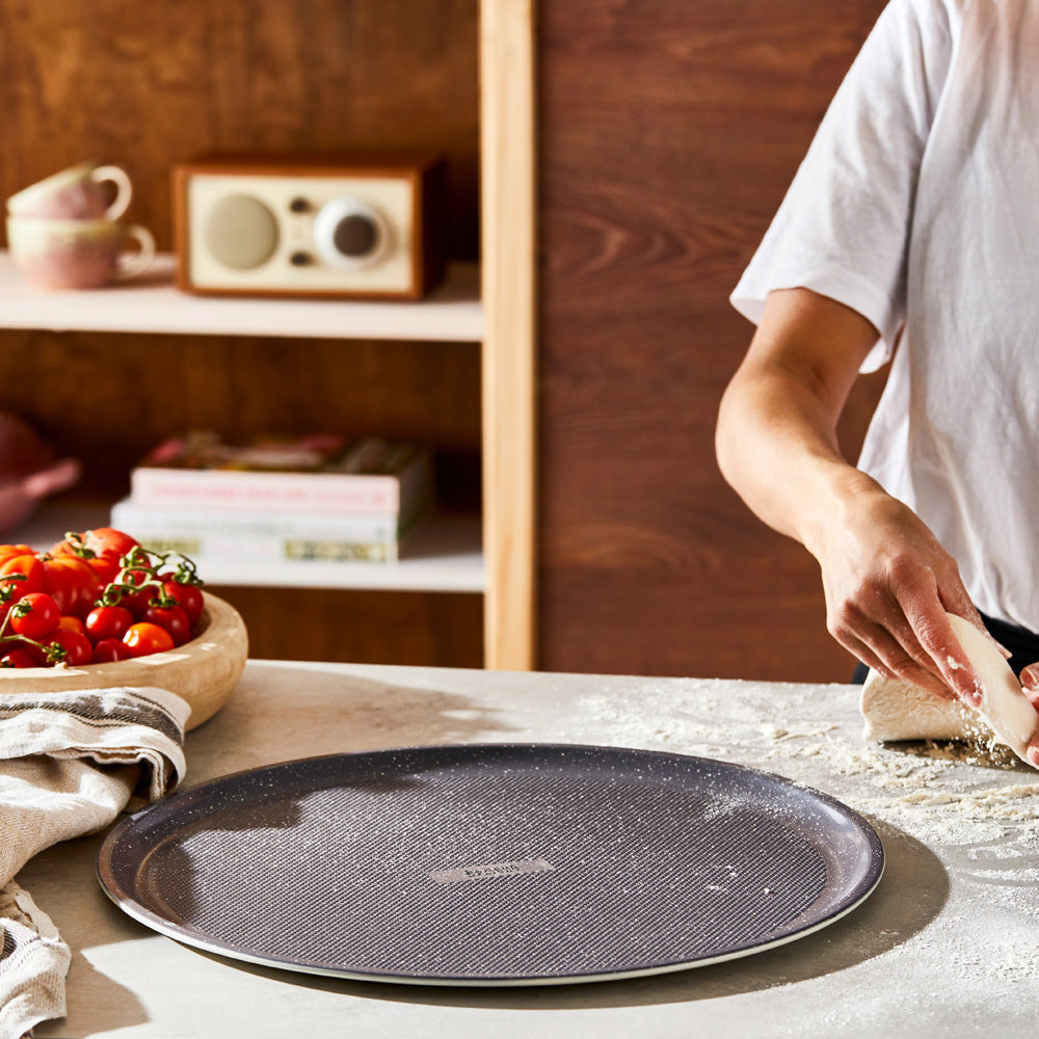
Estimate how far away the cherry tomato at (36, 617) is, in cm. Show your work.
Edge pixels: (7, 617), (60, 617)
Physical size ~ 3.3 cm
Apparent size = 60 - 7 = 53 px
Focal length ~ 2970 px
Depth = focal length * physical size / apparent size = 2970 * 3.3 / 53 = 184.9 cm
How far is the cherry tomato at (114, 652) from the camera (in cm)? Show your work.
Edge pixels: (92, 654), (130, 650)
Physical size ~ 2.5 cm
Apparent size = sqrt((130 - 92)**2 + (654 - 650)**2) = 38 px
Depth = focal length * physical size / apparent size = 2970 * 2.5 / 38 = 195.4 cm
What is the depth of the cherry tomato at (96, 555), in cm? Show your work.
Edge pixels: (54, 545), (113, 579)
Physical size ~ 4.6 cm
Apparent size = sqrt((113 - 54)**2 + (579 - 545)**2) = 68 px
Depth = focal length * physical size / apparent size = 2970 * 4.6 / 68 = 200.9 cm
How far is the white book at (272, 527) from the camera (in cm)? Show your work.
Edge pixels: (112, 525), (400, 544)
Physical size ~ 25.3 cm
Apparent size = sqrt((400 - 112)**2 + (544 - 525)**2) = 289 px
Depth = focal length * physical size / apparent size = 2970 * 25.3 / 289 = 260.0 cm
